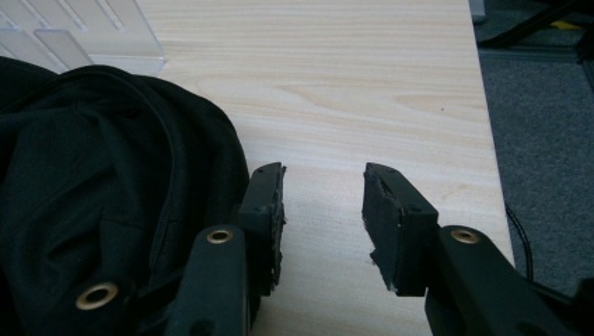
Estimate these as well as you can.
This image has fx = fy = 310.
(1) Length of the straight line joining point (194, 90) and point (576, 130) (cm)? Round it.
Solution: 100 centimetres
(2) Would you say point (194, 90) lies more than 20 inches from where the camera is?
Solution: nope
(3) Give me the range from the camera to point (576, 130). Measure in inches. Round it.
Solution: 32 inches
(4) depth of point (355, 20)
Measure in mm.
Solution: 278 millimetres
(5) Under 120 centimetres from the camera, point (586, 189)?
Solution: yep
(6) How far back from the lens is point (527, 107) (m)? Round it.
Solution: 0.87 metres
